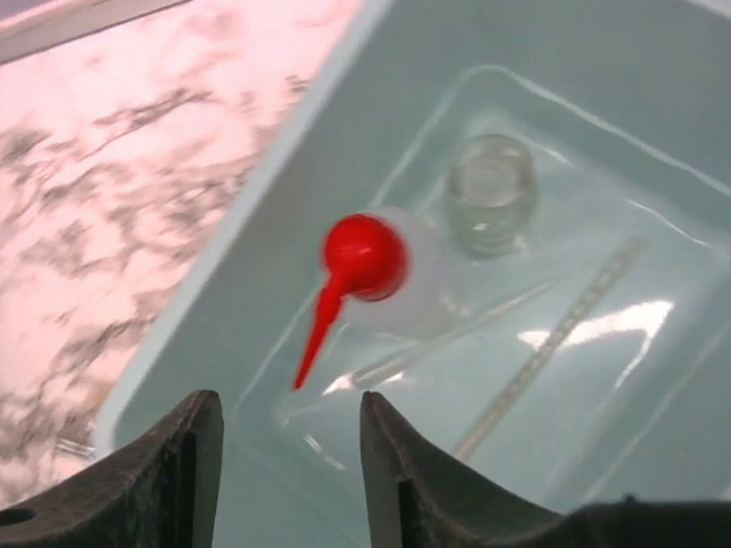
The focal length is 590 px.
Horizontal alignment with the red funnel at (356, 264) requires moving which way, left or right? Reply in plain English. In this image, the red funnel at (356, 264) sits on the gripper's right.
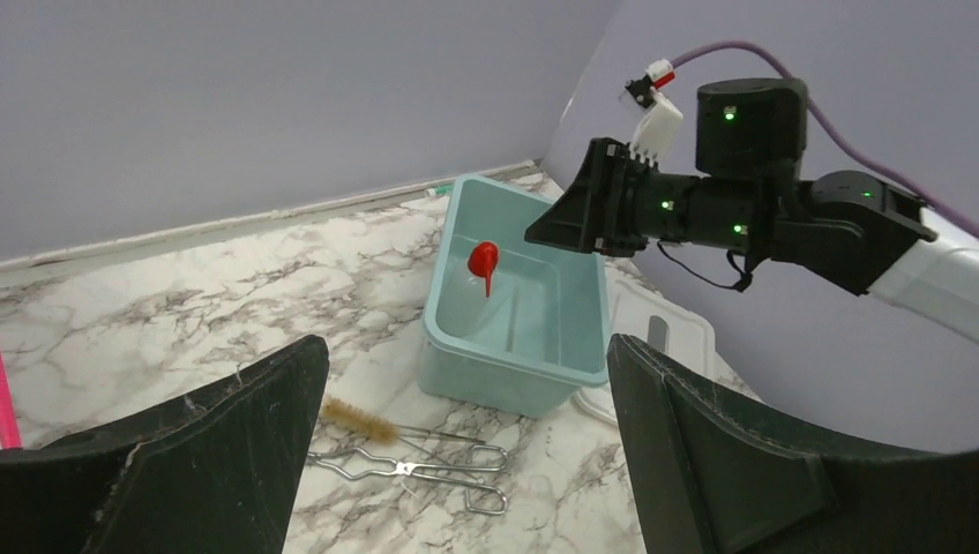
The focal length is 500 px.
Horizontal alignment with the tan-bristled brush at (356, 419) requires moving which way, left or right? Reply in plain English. In this image, the tan-bristled brush at (356, 419) sits on the gripper's left.
